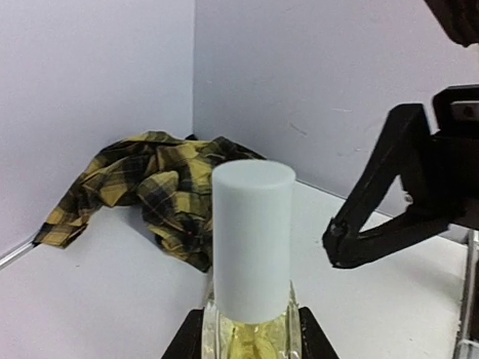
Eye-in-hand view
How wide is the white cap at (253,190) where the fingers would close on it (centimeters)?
1.6 cm
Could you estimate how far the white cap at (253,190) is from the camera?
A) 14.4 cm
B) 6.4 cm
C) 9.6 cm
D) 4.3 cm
B
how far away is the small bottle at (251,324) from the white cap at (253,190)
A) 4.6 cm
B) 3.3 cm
B
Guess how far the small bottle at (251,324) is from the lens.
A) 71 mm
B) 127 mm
A
